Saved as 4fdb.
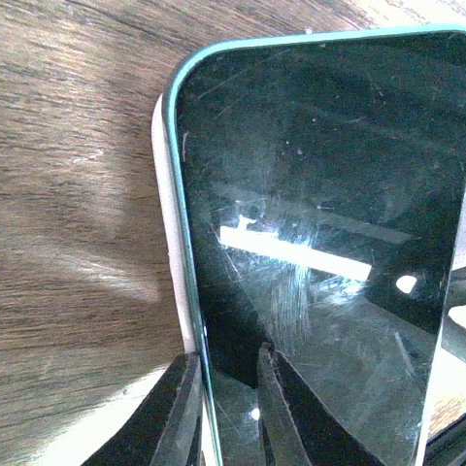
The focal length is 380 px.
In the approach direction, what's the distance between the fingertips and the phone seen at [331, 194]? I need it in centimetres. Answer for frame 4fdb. 1
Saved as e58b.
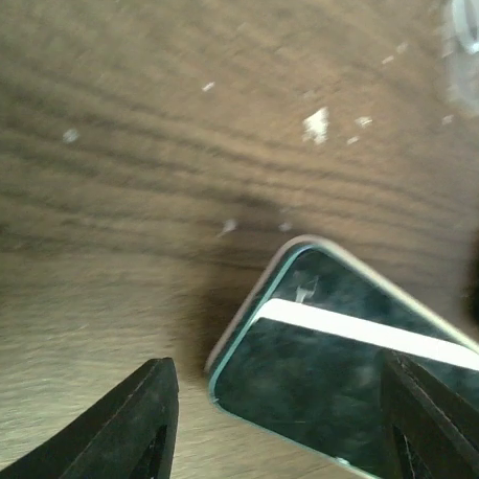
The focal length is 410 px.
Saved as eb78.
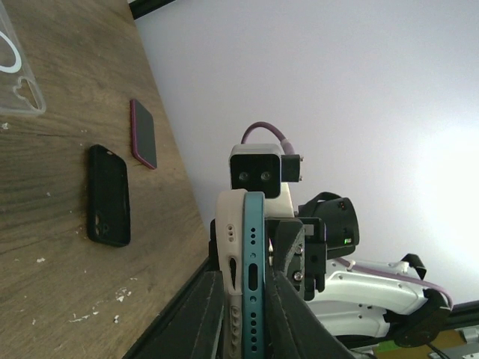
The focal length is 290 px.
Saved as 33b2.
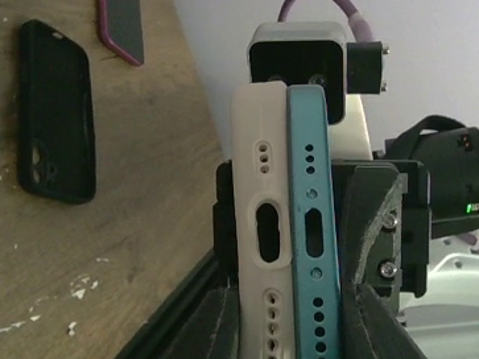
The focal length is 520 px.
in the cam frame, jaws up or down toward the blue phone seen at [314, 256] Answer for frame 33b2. up
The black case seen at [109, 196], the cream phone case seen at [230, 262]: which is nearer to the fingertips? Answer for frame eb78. cream phone case
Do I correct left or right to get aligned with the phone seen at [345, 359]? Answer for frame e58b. right
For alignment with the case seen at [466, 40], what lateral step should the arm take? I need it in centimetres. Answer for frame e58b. 15 right
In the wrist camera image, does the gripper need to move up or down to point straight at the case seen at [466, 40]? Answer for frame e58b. up
